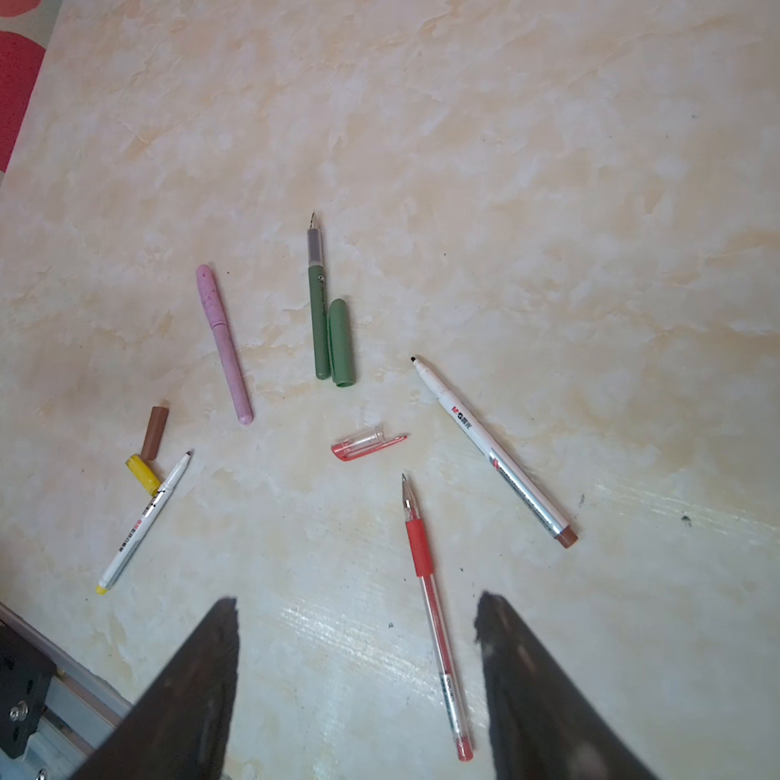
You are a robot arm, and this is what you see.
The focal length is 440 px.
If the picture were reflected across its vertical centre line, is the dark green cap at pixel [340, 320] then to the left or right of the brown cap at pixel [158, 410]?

Left.

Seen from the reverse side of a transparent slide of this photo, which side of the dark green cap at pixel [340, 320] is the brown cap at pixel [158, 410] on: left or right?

Right.

